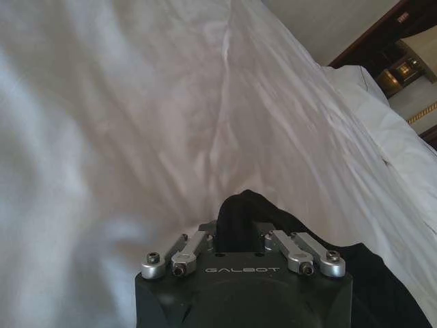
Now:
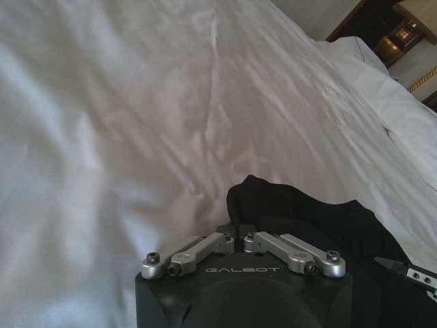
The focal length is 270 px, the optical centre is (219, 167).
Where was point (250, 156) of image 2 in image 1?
[255, 184]
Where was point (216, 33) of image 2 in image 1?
[228, 46]
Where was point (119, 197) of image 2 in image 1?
[102, 230]
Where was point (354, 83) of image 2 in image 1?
[356, 111]
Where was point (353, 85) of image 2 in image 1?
[355, 113]
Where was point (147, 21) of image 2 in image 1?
[157, 24]
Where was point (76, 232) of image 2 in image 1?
[40, 278]
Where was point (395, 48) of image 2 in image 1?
[394, 81]
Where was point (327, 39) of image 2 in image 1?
[330, 64]
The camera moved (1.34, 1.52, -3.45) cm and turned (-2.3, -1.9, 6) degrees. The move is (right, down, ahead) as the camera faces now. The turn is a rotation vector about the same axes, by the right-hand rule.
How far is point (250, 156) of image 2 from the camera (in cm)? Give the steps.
Same point in image 1: (255, 184)
Lens distortion: small
With the camera's turn undone = (255, 184) rotated by (2.3, 1.9, -6) degrees = (265, 169)
Shift in x = 265 - 250 = 15 px
Pixels from centre = 265 - 219 = 46 px
Depth = (focal length * move right - pixels from centre * move ahead) / shift = (270 * 1.34 - 46 * (-3.45)) / 15 = (361.8 - (-158.7)) / 15 = 520.5 / 15 = 34.7 cm
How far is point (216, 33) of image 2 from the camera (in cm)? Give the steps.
Same point in image 1: (228, 46)
Lens distortion: small
With the camera's turn undone = (228, 46) rotated by (2.3, 1.9, -6) degrees = (224, 32)
Shift in x = 224 - 216 = 8 px, too small to triangulate
Depth by eye: about 52.6 cm
